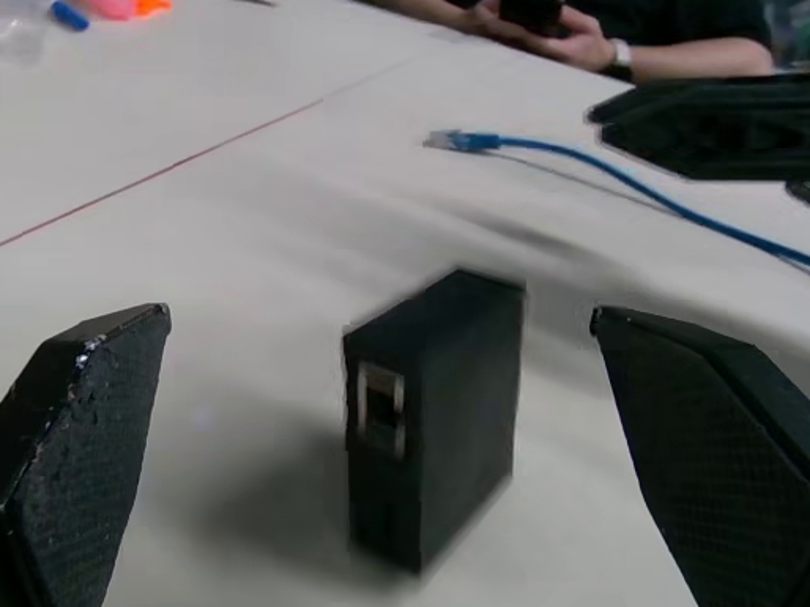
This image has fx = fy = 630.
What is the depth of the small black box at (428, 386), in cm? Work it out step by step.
Actual size ≈ 6.4 cm
Endpoints: (416, 574), (436, 280)
Apparent size = √((436 - 416)² + (574 - 280)²) = 295 px
Depth = focal length · actual size / apparent size = 630 · 6.4 / 295 = 13.7 cm
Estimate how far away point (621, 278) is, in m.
0.263
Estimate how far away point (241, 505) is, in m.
0.140
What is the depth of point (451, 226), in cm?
27.8
